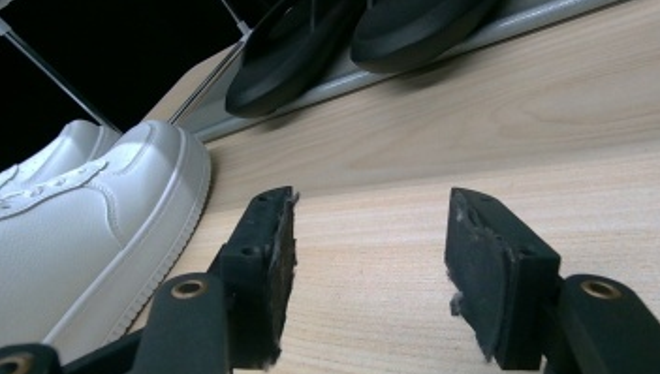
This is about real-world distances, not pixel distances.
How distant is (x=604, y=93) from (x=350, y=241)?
0.117 meters

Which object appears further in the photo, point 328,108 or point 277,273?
point 328,108

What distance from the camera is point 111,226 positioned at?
23.9 cm

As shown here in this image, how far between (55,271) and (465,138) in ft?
0.707

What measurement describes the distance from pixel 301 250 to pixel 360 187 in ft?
0.140

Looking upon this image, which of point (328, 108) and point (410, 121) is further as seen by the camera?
point (328, 108)

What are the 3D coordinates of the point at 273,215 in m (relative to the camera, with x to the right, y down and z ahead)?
(-0.012, 0.006, 0.088)

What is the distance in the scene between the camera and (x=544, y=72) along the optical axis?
184mm

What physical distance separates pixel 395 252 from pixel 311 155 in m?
0.111

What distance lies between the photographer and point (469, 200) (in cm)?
9.0

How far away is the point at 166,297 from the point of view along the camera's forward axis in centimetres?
6.7

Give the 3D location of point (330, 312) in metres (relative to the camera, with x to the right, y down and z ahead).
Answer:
(0.000, 0.049, 0.158)

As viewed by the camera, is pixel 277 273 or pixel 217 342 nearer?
pixel 217 342

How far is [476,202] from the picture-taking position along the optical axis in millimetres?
89

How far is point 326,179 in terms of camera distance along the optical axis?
22.6 cm

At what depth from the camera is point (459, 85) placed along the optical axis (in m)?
0.216

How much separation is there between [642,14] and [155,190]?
27.5 cm

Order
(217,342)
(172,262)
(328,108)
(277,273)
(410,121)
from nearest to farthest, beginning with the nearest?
(217,342) → (277,273) → (410,121) → (172,262) → (328,108)

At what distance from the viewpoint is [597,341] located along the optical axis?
54 millimetres

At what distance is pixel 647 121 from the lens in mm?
137

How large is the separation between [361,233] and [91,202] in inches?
6.54

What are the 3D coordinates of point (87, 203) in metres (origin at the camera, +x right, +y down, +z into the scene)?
(-0.141, 0.010, 0.239)

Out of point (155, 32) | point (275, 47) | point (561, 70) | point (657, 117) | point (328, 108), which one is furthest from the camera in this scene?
point (155, 32)
